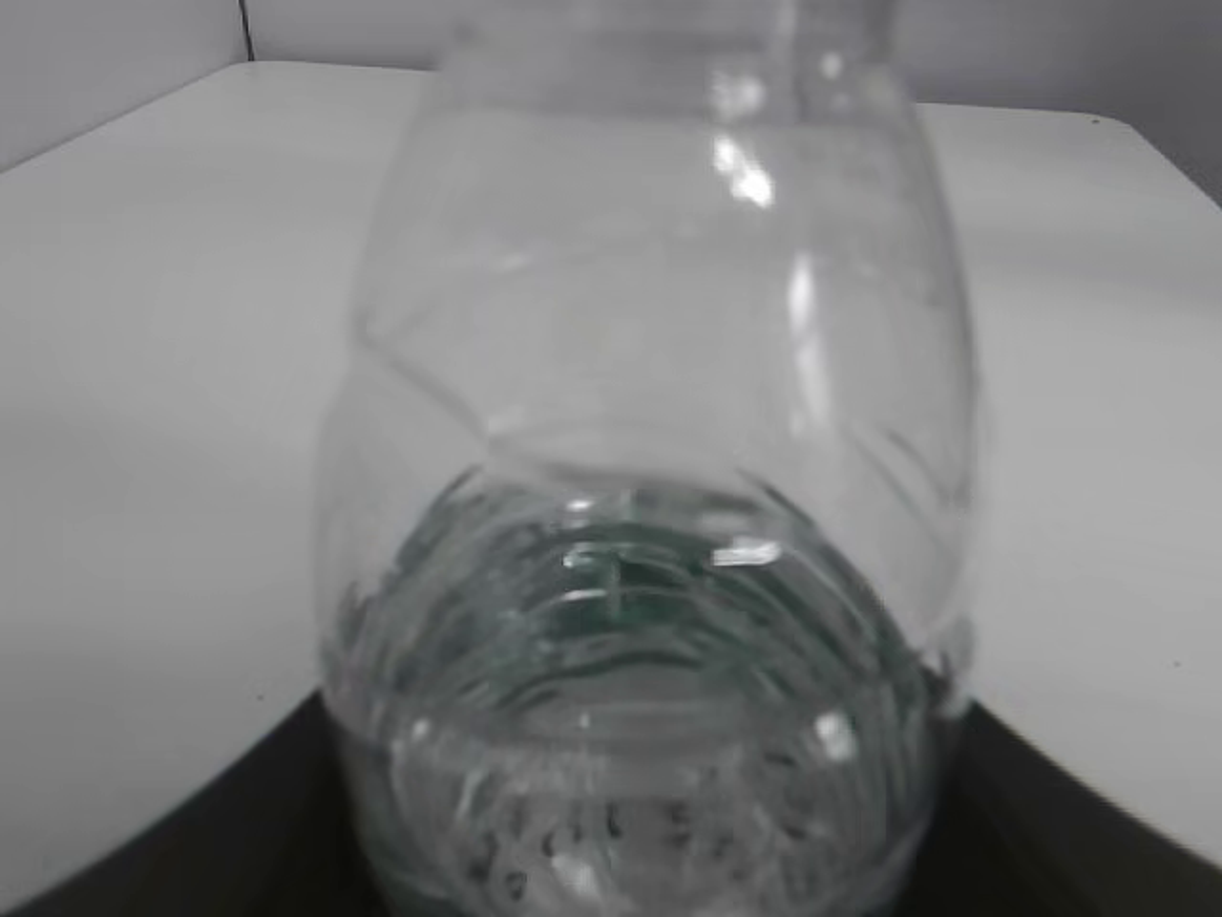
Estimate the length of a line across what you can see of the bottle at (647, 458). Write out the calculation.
True size ≈ 20.3 cm
Edge pixels: (321, 458), (976, 458)
Size in the image = 976 − 321 = 655 px
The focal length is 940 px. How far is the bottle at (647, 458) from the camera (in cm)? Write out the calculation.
Depth = focal length × true size ÷ size in the image = 940 × 20.3 ÷ 655 = 29.1 cm
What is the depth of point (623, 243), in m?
0.408
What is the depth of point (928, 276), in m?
0.403
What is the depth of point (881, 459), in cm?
29.9
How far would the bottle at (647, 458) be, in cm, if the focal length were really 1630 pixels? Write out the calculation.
Depth = focal length × true size ÷ size in the image = 1630 × 20.3 ÷ 655 = 50.5 cm
